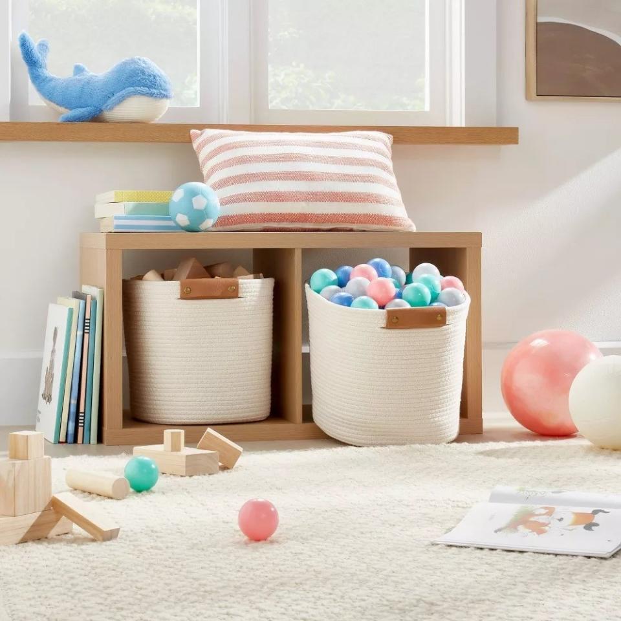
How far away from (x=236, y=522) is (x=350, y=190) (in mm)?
1832

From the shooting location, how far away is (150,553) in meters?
2.44

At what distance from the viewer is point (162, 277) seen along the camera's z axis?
14.5 feet

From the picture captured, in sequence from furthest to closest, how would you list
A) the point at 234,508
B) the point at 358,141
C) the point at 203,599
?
1. the point at 358,141
2. the point at 234,508
3. the point at 203,599

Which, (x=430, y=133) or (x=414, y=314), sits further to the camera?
(x=430, y=133)

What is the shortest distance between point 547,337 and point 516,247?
103 cm

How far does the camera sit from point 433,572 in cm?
226

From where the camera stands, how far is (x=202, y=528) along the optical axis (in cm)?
268

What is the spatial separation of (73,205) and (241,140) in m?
0.56

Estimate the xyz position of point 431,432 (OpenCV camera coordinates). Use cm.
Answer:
(27, 27, 397)

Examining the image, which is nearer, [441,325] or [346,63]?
[441,325]

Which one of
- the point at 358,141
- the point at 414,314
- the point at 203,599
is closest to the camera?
the point at 203,599

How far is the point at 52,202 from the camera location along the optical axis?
15.7 ft

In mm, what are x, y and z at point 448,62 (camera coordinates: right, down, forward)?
(412, -740, 5284)

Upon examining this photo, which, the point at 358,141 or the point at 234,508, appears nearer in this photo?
the point at 234,508

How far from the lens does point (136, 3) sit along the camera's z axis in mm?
5023

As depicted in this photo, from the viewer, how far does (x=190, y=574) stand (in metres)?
2.27

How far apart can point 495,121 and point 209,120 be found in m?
0.83

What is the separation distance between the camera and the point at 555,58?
17.0ft

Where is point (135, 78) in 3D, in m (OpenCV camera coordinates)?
(-0.46, -0.61, 4.64)

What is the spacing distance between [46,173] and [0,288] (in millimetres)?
331

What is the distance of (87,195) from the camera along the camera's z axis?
481 centimetres

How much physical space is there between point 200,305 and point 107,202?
465 mm
